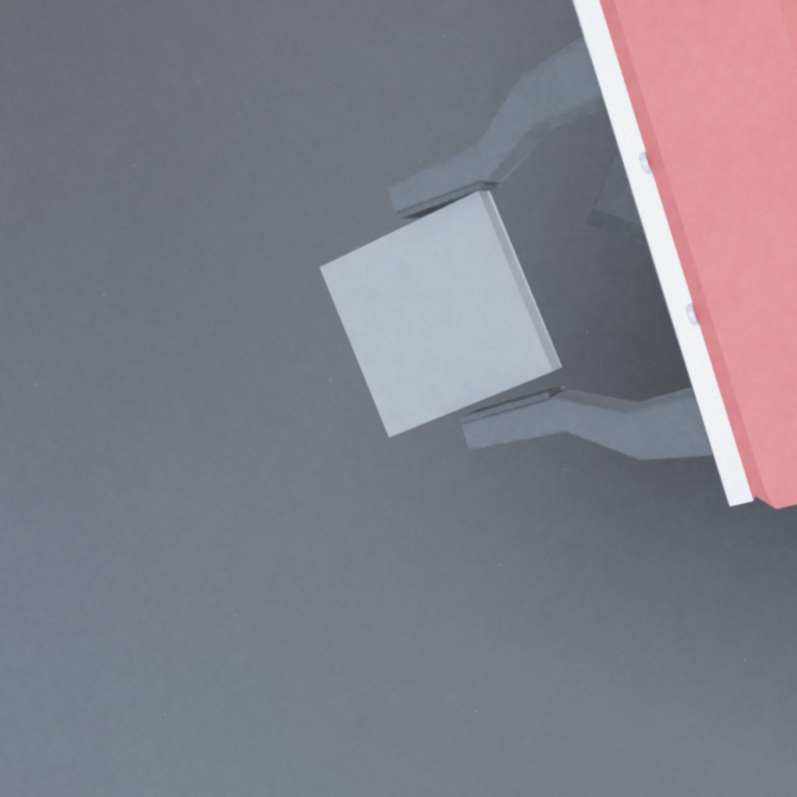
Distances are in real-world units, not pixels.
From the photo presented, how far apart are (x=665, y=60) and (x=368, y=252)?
85mm

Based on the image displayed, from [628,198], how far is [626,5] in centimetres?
42.0

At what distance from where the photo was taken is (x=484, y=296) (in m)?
0.31

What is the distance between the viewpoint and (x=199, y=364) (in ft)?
4.27

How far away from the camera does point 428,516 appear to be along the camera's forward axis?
1.27 m

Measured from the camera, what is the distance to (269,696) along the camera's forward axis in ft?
4.07

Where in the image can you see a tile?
[440,314]

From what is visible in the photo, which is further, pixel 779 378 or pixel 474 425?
pixel 474 425

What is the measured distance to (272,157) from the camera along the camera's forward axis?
1342mm

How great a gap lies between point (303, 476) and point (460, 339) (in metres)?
0.98

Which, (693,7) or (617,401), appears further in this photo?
(617,401)

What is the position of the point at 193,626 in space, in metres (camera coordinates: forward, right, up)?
(1.253, -0.197, -0.219)

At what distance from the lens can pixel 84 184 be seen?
4.394 feet

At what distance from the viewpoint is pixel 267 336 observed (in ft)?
4.28

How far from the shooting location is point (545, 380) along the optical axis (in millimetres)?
1293

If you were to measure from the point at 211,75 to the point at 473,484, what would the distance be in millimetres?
507

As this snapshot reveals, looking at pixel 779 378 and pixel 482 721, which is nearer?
pixel 779 378

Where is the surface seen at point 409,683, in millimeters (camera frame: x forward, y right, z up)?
(1239, 10, -271)
